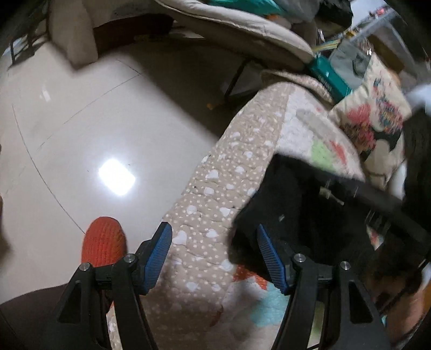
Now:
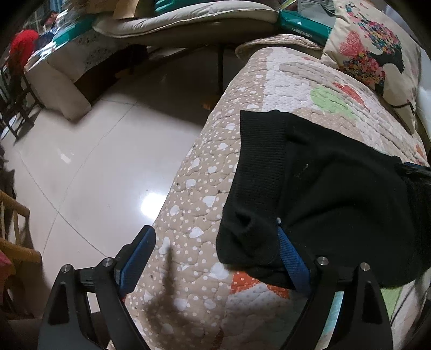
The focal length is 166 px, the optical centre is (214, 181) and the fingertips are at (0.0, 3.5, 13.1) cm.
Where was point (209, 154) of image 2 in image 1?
[227, 171]
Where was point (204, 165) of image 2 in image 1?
[222, 180]
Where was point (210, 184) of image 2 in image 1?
[226, 198]
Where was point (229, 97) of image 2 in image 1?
[249, 122]
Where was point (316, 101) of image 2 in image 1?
[313, 156]
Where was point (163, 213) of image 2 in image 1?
[177, 209]
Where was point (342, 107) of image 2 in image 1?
[329, 165]
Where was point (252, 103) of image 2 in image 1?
[268, 140]
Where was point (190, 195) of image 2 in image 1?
[207, 201]
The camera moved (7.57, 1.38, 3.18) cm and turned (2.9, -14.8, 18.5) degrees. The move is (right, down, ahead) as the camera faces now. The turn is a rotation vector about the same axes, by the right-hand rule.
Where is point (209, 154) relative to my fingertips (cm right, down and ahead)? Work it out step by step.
In image 1: (227, 171)
Lens distortion: small
Without the rotation = (227, 171) rotated by (-2.9, 14.8, -18.5) degrees = (268, 168)
Shift in x = 268 - 209 = 59 px
Pixels from centre = 268 - 214 = 54 px
Depth = (focal length * move right - pixels from centre * move ahead) / shift = (166 * 7.57 - 54 * 3.18) / 59 = (1256.62 - 171.72) / 59 = 1084.9 / 59 = 18.4 cm
Right of the camera = (x - centre x) * depth / focal length = (209 - 214) * 18.4 / 166 = -0.6 cm
Down from the camera = (y - centre y) * depth / focal length = (154 - 181) * 18.4 / 166 = -3.0 cm
From the fingertips = (right, down, depth) - fingertips = (-0.6, -3.0, 18.4) - (0.0, 3.5, 13.1) = (-0.6, -6.5, 5.3) cm
Is that point where the fingertips would close? no
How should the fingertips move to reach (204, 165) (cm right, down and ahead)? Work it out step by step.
In image 1: (222, 180)
Lens distortion: small
Without the rotation = (222, 180) rotated by (-2.9, 14.8, -18.5) degrees = (266, 179)
Shift in x = 266 - 204 = 62 px
Pixels from centre = 266 - 214 = 52 px
Depth = (focal length * move right - pixels from centre * move ahead) / shift = (166 * 7.57 - 52 * 3.18) / 62 = (1256.62 - 165.36) / 62 = 1091.26 / 62 = 17.6 cm
Right of the camera = (x - centre x) * depth / focal length = (204 - 214) * 17.6 / 166 = -1.1 cm
Down from the camera = (y - centre y) * depth / focal length = (165 - 181) * 17.6 / 166 = -1.7 cm
From the fingertips = (right, down, depth) - fingertips = (-1.1, -1.7, 17.6) - (0.0, 3.5, 13.1) = (-1.1, -5.2, 4.5) cm
Is that point where the fingertips would close? no
